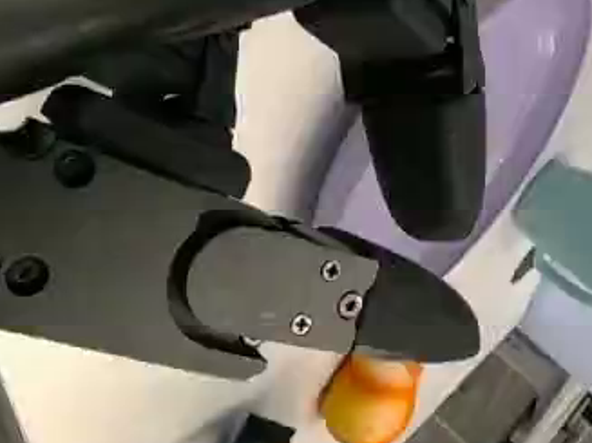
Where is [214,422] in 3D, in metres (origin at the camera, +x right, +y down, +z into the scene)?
(-0.039, 0.098, 0.367)

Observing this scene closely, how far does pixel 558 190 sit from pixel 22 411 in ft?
1.409

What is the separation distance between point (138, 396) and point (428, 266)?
19.3cm

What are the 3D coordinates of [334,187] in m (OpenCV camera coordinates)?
(0.015, -0.013, 0.270)

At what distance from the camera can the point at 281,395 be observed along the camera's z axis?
418 millimetres

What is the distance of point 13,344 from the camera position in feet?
0.715

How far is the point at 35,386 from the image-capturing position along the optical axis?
0.239 m

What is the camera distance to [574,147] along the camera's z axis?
0.596 meters

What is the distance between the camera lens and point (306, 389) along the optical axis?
0.449m

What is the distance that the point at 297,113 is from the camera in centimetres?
25.4

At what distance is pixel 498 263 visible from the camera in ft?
2.107

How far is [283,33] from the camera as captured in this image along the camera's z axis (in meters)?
0.221

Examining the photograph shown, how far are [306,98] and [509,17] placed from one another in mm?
125

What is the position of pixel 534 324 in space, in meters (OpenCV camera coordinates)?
(0.315, 0.136, 0.928)

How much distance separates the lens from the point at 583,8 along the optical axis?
0.326m
